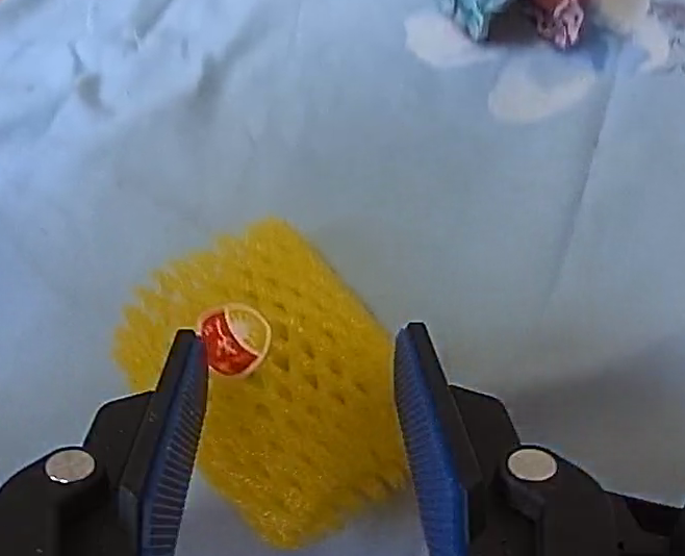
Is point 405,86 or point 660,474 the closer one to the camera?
point 660,474

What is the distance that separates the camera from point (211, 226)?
19.2 cm

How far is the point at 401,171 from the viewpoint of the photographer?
0.628 ft

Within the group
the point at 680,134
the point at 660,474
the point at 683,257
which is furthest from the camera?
the point at 680,134

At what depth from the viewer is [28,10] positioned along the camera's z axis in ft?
0.938

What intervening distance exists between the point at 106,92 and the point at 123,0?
67 millimetres

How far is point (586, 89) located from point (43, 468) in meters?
0.189

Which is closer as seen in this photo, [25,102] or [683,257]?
[683,257]

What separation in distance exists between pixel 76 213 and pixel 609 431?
0.176 meters

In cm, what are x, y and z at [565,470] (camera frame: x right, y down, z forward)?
(3.1, 2.7, 8.2)

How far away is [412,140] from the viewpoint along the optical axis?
19.7 cm

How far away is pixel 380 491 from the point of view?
139 mm

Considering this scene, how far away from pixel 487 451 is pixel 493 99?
0.139 m

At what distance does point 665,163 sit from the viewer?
0.174m

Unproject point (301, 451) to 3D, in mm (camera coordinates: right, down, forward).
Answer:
(-9, 39, 140)

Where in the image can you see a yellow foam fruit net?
(286,410)

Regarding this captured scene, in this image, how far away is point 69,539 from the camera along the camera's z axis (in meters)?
0.071

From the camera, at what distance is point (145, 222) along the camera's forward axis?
0.649 ft

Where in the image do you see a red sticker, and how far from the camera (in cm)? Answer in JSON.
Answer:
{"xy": [235, 330], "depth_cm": 15.2}
